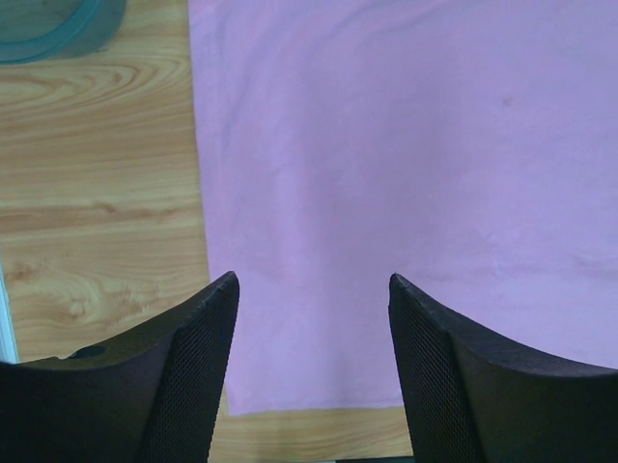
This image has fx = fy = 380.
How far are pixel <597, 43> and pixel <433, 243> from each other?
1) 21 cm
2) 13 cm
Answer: 1)
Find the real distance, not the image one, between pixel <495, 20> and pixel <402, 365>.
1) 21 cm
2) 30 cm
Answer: 2)
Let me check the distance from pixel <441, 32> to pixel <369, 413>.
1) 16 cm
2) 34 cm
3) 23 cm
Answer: 2)
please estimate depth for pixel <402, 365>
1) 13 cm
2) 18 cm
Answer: 1)
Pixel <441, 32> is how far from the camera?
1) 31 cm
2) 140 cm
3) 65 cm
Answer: 1)
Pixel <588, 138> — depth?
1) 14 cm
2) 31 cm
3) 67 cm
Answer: 2)
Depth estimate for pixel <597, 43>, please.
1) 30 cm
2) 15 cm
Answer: 1)
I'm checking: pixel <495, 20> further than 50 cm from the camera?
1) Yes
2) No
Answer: 2)
